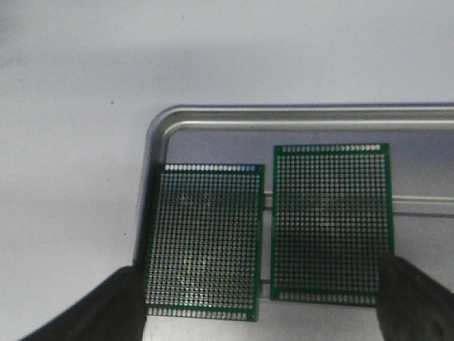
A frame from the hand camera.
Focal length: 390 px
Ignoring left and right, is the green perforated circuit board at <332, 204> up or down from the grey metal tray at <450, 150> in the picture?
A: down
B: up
A
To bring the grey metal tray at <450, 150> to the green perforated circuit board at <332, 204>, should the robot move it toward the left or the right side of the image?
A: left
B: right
A
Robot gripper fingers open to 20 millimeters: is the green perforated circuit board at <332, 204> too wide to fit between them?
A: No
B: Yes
B
